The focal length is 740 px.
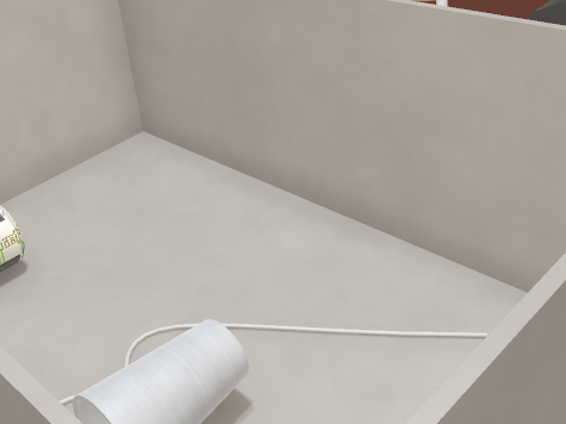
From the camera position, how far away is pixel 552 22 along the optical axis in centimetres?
58.9

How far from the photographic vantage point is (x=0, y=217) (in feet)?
2.102

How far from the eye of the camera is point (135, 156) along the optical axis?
2.734ft

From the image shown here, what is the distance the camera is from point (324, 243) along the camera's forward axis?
673 millimetres

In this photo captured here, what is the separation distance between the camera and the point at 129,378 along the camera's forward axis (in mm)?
463

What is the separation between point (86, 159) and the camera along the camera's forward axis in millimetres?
834

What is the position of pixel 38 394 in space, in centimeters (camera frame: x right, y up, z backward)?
(-8.3, -6.3, -25.1)

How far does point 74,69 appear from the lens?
2.559 feet

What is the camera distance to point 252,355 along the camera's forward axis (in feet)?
1.850

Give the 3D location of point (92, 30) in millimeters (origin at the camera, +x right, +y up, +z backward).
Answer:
(-208, 198, -780)

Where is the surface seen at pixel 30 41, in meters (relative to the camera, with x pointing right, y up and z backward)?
(-0.259, 0.175, -0.728)

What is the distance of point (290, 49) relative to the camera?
64.9 centimetres

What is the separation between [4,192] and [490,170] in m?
0.493
